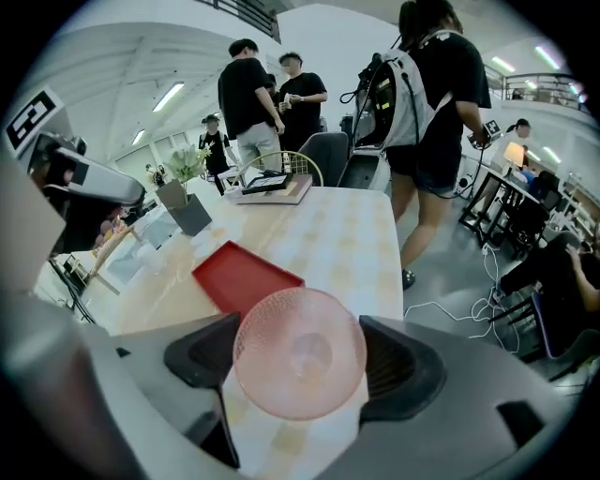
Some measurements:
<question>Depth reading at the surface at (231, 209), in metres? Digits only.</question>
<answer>0.432</answer>
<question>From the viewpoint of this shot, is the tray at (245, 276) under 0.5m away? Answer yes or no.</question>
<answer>yes</answer>
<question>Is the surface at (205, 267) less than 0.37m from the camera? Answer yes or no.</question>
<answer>yes</answer>
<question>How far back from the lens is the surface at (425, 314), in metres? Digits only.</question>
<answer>0.641</answer>
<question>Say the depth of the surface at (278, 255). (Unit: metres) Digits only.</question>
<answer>0.256</answer>
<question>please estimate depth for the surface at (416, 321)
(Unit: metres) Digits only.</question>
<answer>0.629</answer>
